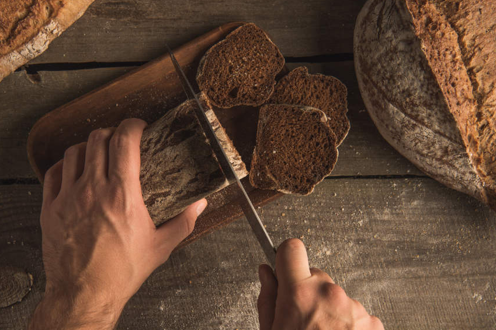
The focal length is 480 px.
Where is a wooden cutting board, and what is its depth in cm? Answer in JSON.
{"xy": [149, 107], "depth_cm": 47.3}
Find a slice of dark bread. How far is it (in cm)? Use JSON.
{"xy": [292, 148], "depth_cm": 45.0}
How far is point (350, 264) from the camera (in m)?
0.494
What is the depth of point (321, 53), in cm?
47.6
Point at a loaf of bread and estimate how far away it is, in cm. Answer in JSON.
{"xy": [181, 161], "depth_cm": 41.3}
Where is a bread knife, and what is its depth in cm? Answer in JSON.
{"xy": [227, 168], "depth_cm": 40.8}
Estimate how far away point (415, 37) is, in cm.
39.0
